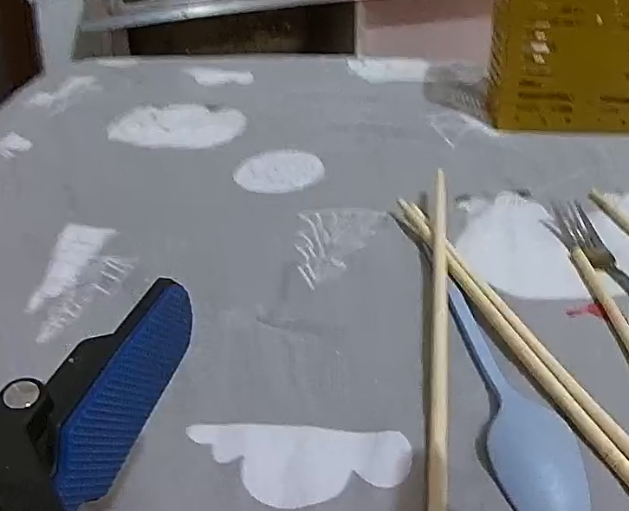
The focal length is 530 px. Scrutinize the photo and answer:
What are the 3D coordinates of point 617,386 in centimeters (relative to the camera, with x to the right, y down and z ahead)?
(12.1, 6.1, 19.4)

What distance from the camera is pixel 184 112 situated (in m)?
0.463

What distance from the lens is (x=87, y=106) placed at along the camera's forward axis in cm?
47.4

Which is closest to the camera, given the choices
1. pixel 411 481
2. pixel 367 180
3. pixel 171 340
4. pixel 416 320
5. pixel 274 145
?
pixel 171 340

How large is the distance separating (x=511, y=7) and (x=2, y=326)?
403 millimetres

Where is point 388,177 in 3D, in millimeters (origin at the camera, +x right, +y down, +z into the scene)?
(50, -53, 359)

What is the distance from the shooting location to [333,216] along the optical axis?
32.0 cm

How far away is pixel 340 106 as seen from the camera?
0.460 meters

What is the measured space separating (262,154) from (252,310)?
16.8 centimetres

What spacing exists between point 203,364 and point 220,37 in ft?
3.429

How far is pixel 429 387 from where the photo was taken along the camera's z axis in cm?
21.0

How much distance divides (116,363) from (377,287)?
0.188 m

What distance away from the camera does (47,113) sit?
462 millimetres

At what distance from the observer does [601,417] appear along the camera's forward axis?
177 mm

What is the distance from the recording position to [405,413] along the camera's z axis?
200 mm

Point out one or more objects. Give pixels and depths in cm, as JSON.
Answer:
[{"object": "desk", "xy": [149, 241], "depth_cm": 30.2}]

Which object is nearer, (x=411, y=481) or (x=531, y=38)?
(x=411, y=481)

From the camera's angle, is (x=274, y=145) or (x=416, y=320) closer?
(x=416, y=320)
